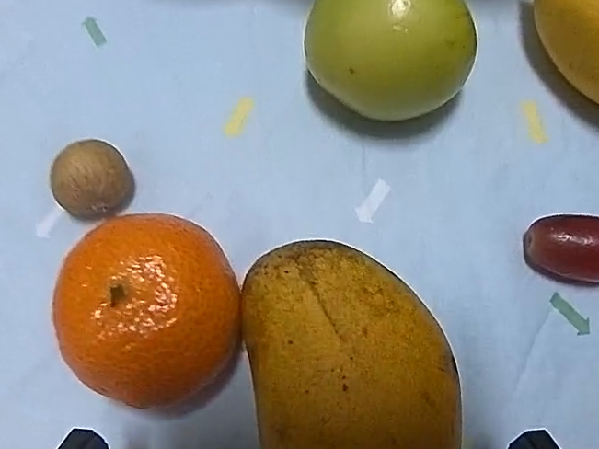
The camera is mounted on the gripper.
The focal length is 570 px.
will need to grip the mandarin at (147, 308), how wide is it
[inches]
1.8 inches

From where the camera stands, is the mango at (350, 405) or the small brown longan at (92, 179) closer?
the mango

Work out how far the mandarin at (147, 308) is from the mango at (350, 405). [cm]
4.8 centimetres

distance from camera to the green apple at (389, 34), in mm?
133 millimetres

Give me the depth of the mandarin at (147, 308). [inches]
4.7 inches

